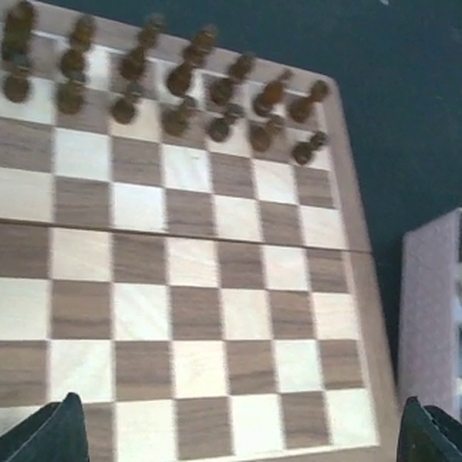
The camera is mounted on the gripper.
Find the left/right offset of the pawn at <300, 110> relative to the tips of the gripper. Answer in mm. Leave out the unit. Count right as positive.
+36
how far ahead of the gripper tips is the pawn at <300, 110> along its axis
Answer in mm. Leave out the unit.
313
The board at <184, 283> closer than 500 millimetres to the fingertips?
Yes
